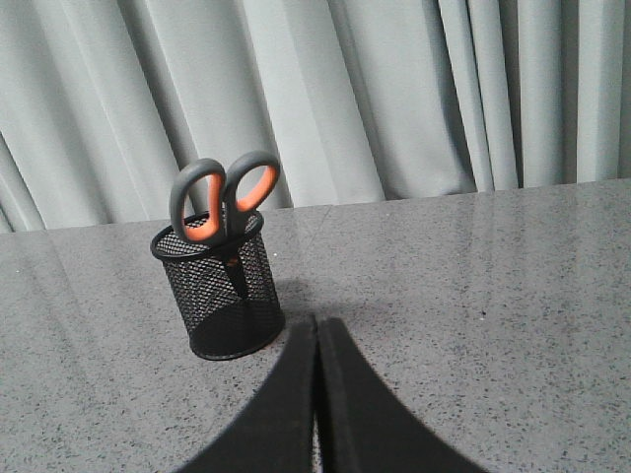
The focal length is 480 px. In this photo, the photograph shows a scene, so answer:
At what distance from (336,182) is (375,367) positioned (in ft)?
1.116

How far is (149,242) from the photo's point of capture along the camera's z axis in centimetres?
65.3

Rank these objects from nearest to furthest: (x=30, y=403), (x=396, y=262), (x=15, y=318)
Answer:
(x=30, y=403)
(x=396, y=262)
(x=15, y=318)

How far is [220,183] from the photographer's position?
0.300 m

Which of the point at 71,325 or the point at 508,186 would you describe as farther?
the point at 508,186

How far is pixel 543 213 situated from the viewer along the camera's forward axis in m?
0.510

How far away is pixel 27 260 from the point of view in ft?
2.225

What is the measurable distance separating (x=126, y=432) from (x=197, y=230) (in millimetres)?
145

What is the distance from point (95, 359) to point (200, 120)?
0.346 metres

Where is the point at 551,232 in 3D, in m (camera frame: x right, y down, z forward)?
(0.225, 0.006, 0.470)

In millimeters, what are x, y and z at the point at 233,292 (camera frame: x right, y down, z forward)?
(-66, 50, 368)

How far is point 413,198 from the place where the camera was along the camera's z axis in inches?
24.23

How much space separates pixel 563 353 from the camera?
0.320 meters

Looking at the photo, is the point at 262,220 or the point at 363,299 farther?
the point at 363,299

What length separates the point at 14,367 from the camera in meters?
0.433

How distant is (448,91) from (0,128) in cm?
64.6

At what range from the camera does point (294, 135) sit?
0.635 meters
